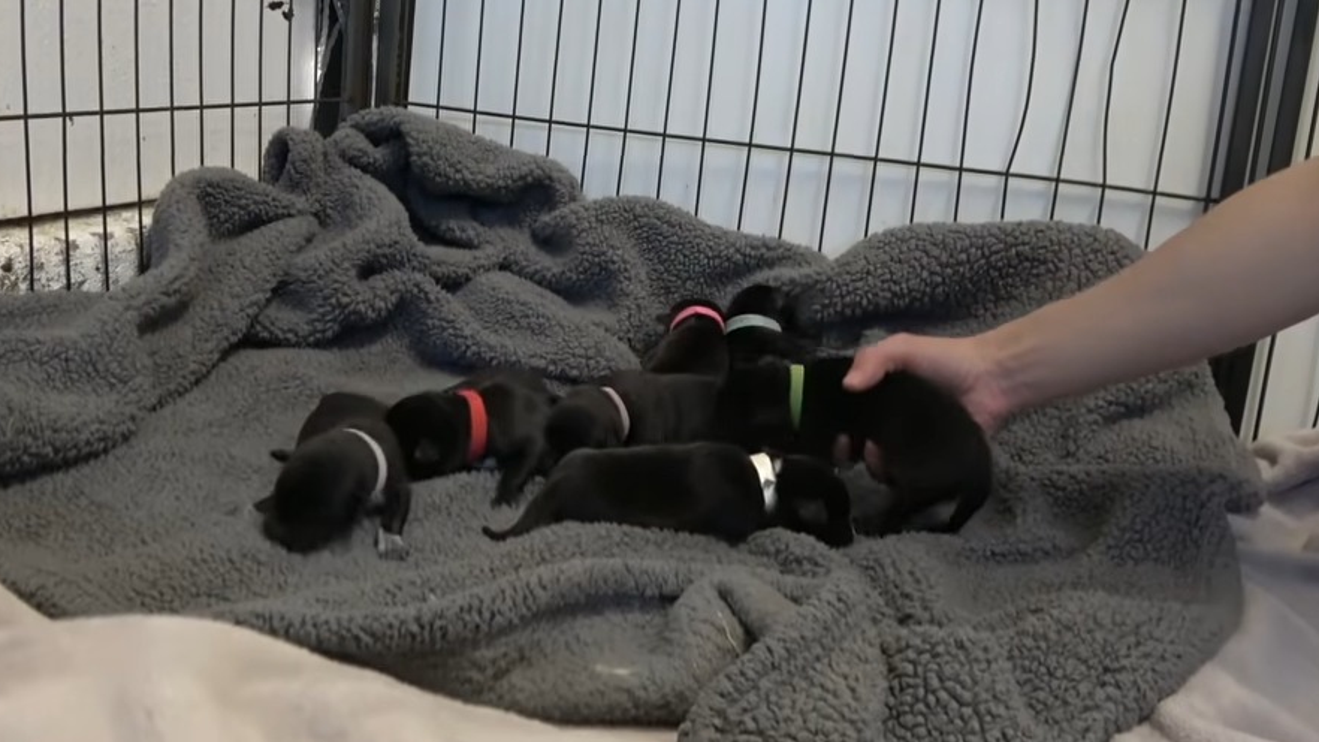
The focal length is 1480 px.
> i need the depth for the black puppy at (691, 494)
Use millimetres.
795 mm
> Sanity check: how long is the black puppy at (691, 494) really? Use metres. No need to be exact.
0.20 m
